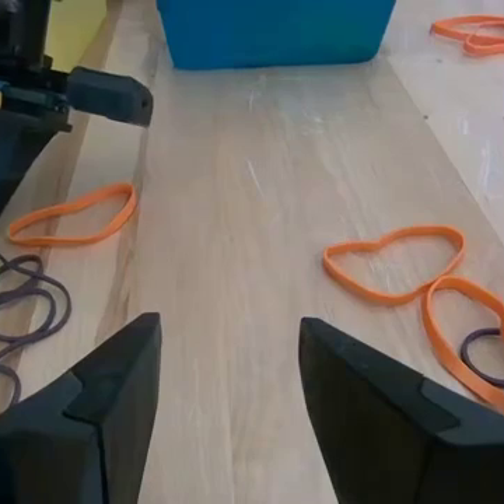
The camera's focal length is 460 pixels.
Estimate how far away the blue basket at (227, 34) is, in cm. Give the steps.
True size ≈ 16.5 cm
Edge pixels: (167, 35), (382, 35)
Apparent size = 382 − 167 = 215 px
Depth = focal length × true size ÷ apparent size = 460 × 16.5 ÷ 215 = 35.3 cm
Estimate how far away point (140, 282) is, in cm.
23.0
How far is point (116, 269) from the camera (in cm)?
23.8
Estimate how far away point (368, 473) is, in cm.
7.4
